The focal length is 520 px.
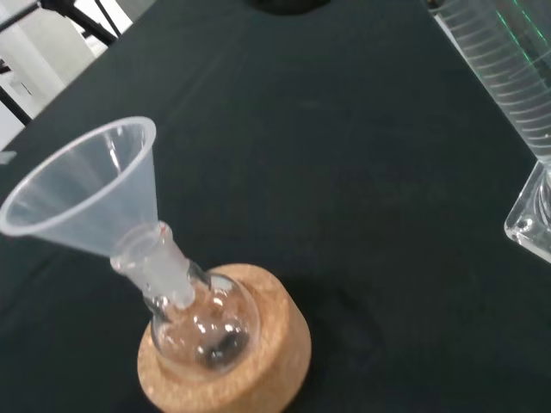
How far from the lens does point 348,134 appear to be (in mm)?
366

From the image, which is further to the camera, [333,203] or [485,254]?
[333,203]

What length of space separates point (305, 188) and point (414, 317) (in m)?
0.12

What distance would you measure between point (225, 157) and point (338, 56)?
136 mm

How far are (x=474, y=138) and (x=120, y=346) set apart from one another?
0.791 ft

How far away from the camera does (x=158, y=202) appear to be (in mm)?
401

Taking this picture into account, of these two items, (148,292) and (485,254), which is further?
(485,254)

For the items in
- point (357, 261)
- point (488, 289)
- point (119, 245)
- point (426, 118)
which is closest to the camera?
point (119, 245)

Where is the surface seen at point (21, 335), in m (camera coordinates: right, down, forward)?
(-0.170, 0.086, 0.352)

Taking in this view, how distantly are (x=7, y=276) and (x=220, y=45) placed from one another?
318 mm

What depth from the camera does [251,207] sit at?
1.150ft

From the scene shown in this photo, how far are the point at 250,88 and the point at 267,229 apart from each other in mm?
190

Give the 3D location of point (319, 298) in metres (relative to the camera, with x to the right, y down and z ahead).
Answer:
(0.022, 0.048, 0.274)

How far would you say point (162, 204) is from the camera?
1.302 feet

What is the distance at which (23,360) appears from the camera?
33.4 cm

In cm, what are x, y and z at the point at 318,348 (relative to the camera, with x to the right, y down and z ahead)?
(1.9, 6.8, 25.3)

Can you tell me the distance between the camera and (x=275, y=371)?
0.749 ft

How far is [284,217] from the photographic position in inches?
13.01

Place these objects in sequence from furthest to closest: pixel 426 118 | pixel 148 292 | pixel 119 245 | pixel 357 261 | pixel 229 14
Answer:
pixel 229 14 > pixel 426 118 > pixel 357 261 > pixel 148 292 > pixel 119 245

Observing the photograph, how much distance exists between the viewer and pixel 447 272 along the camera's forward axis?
0.835 feet

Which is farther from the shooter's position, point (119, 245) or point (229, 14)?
point (229, 14)

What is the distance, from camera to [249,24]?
581 mm

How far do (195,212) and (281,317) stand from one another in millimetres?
156
